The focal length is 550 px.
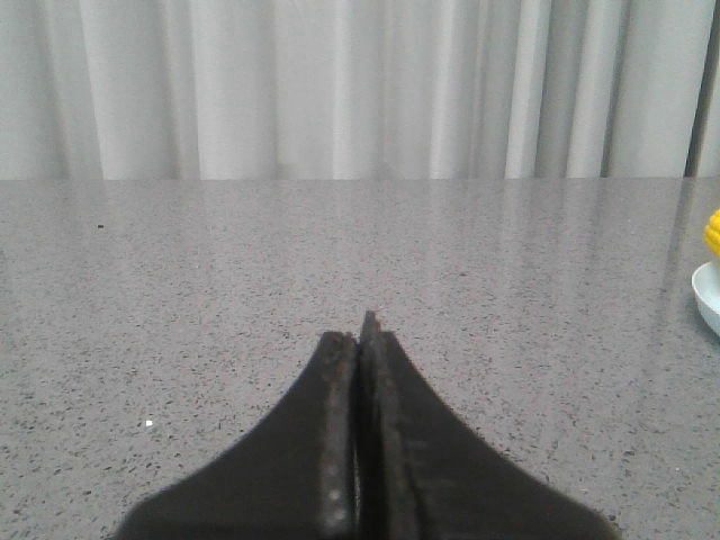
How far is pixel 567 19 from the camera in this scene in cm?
70.6

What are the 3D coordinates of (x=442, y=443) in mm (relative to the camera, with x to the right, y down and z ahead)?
(11, 27, 75)

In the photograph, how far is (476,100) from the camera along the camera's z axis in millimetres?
735

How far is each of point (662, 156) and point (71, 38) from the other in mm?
784

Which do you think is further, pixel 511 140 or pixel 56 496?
pixel 511 140

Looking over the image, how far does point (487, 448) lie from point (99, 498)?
0.653 feet

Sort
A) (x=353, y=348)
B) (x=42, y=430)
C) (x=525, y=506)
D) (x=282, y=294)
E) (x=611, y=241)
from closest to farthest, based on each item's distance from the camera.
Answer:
(x=525, y=506)
(x=353, y=348)
(x=42, y=430)
(x=282, y=294)
(x=611, y=241)

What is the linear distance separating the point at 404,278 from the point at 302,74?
39.8cm

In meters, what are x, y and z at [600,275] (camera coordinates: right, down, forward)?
(0.185, 0.023, 0.429)

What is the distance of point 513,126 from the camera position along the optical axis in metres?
0.736

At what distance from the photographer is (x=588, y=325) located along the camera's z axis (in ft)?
1.153

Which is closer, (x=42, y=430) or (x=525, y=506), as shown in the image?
(x=525, y=506)

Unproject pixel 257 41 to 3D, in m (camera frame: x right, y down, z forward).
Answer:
(-0.130, -0.256, 0.696)

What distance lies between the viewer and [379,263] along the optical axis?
45.1 cm

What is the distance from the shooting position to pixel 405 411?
0.084 metres

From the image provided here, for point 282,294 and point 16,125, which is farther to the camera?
point 16,125

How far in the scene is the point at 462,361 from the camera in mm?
311

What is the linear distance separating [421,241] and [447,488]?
0.442 m

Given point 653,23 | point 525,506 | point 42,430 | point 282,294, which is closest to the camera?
point 525,506

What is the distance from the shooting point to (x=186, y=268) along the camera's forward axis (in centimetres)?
44.3

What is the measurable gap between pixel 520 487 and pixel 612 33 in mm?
761

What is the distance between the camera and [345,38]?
2.250 ft

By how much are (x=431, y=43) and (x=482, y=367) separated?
0.515m
